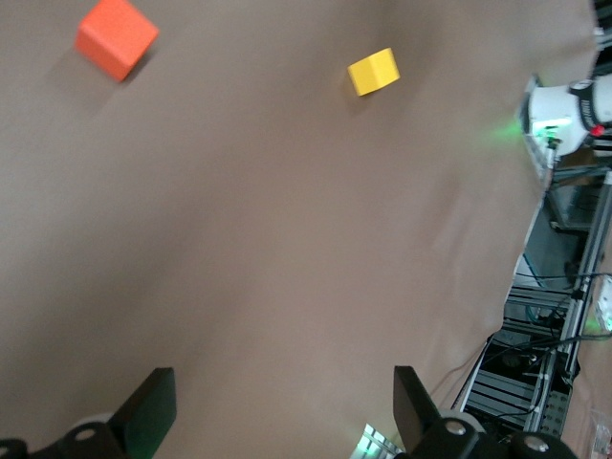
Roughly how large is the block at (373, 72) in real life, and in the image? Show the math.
True span ≈ 7.0 cm
Opposite edges: (353, 82), (395, 62)
Apparent span = √((395 − 353)² + (82 − 62)²) = 47 px
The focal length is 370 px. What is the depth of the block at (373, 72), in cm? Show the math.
Distance = focal length × true span ÷ apparent span = 370 × 7.0 ÷ 47 = 55.1 cm
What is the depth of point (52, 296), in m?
0.35
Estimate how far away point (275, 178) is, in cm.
50.3
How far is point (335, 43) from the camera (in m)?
0.57
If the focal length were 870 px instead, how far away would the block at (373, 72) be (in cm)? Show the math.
Distance = focal length × true span ÷ apparent span = 870 × 7.0 ÷ 47 = 129.6 cm
